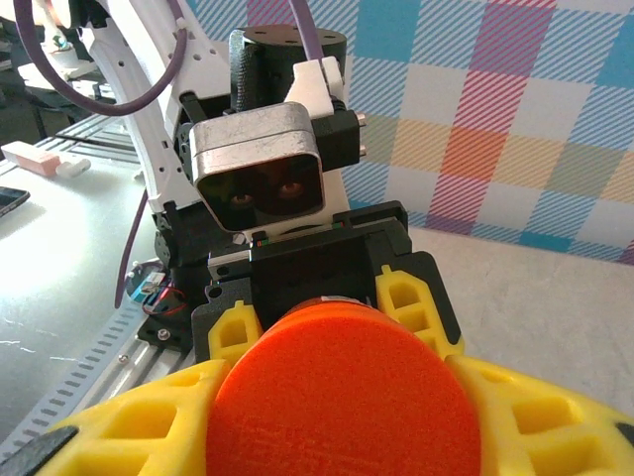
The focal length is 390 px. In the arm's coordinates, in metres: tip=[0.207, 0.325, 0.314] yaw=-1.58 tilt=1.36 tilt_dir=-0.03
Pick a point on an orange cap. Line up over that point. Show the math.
Orange cap: at (340, 392)
Spot straight below the gripper: (318, 386)
Error right in the picture ≈ 0.003 m
Error up in the picture ≈ -0.012 m
Picture right, in the arm's axes = (cos(yaw), sin(yaw)) = (cos(-1.58), sin(-1.58)) = (-0.009, -1.000)
Picture up, in the arm's axes = (-sin(yaw), cos(yaw)) = (1.000, -0.009)
Move = error right · picture right + error up · picture up = 0.003 · (-0.009, -1.000) + (-0.012) · (1.000, -0.009) = (-0.012, -0.003) m
Target = tip + move = (0.207, 0.325) + (-0.012, -0.003) = (0.195, 0.322) m
Length of the move = √((-0.012)² + (-0.003)²) = 0.012 m
Lined up to begin with (within 0.02 m)? 0.012 < 0.02, so yes
